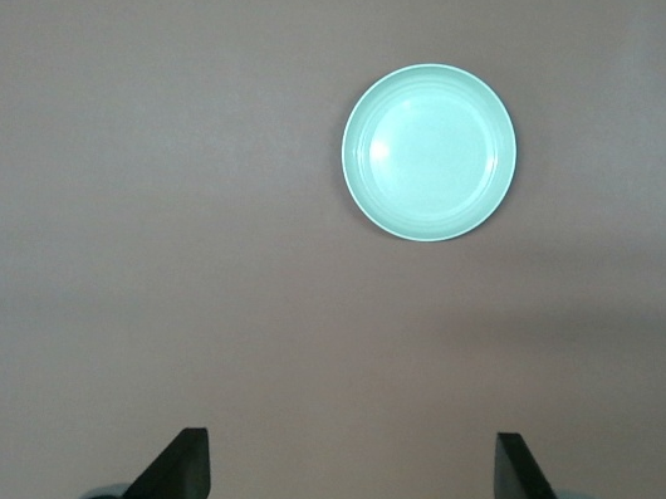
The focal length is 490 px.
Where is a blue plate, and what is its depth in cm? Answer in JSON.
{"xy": [427, 137], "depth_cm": 57.3}
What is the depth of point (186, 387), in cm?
64.5
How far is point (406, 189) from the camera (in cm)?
58.3
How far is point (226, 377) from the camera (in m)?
0.640
